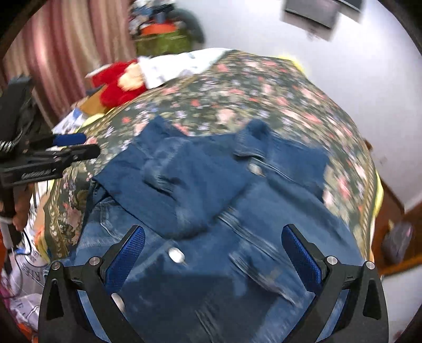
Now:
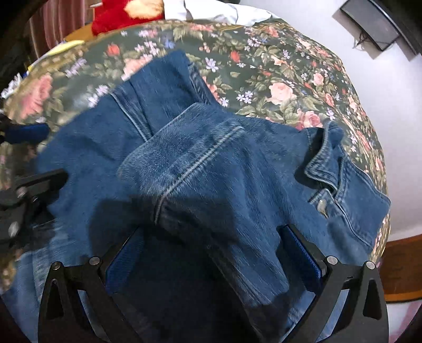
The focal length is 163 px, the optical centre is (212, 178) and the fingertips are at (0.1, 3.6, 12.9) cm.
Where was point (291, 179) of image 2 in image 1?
[230, 160]
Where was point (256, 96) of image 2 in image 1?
[211, 124]
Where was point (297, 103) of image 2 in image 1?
[236, 117]
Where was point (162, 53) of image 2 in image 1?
[152, 115]
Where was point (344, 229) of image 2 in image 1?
[280, 180]
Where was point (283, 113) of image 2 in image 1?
[228, 127]
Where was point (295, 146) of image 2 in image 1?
[227, 143]
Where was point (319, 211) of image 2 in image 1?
[257, 174]
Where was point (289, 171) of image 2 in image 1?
[228, 157]
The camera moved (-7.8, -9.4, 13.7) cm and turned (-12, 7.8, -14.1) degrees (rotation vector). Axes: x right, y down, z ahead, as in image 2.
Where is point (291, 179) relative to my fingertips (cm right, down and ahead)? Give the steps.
In image 1: (230, 160)
Lens distortion: too large to triangulate
Estimated depth: about 16.2 cm
Right of the camera: about 8.6 cm
Down from the camera: about 0.1 cm
From the fingertips = (right, down, depth) - fingertips = (8.6, 0.1, 16.2) - (0.1, 3.6, 12.9) = (8.5, -3.5, 3.3) cm
If I closed now, would that point be between the fingertips? no
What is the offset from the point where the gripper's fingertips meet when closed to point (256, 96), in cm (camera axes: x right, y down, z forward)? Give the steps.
In image 1: (211, 124)
Lens distortion: too large to triangulate
Estimated depth: about 21.3 cm
Right of the camera: about 6.5 cm
Down from the camera: about -12.1 cm
From the fingertips = (right, down, depth) - fingertips = (6.5, -12.1, 21.3) - (0.1, 3.6, 12.9) = (6.4, -15.7, 8.4) cm
If I closed now, would that point be between the fingertips? no
